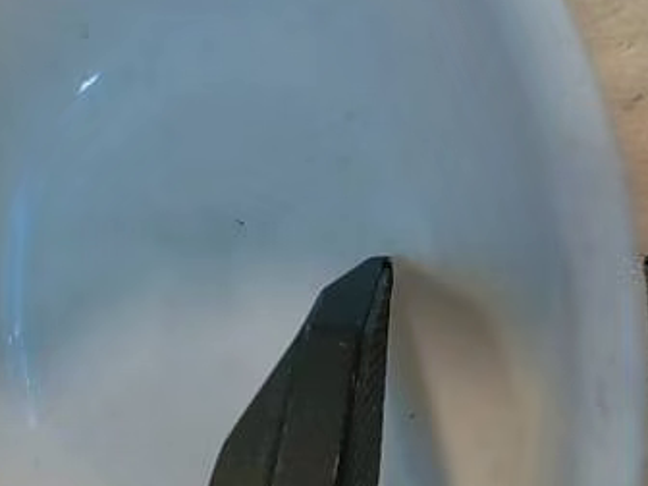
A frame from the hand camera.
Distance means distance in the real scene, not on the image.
the point at (x=488, y=12) ↔ the point at (x=24, y=255) distance - 102 millimetres.
the point at (x=232, y=274) depth (from camera) - 126 millimetres.
the point at (x=78, y=191) distance from lens - 139 millimetres.
relative depth the point at (x=2, y=122) wrt the point at (x=353, y=409) - 62 millimetres.
the point at (x=458, y=0) distance from viewpoint - 74 millimetres.
